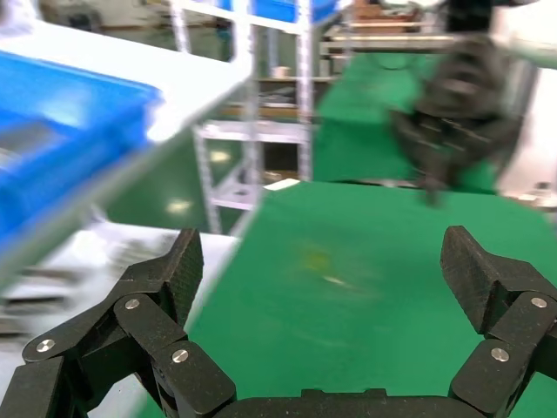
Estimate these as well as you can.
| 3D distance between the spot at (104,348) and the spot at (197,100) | 509 mm |
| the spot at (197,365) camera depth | 83 mm |
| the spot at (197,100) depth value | 561 mm |
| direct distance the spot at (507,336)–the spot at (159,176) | 2961 mm |
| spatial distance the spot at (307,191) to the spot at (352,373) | 483 mm |
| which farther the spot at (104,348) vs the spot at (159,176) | the spot at (159,176) |
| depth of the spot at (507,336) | 87 mm |
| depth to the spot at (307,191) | 893 mm |
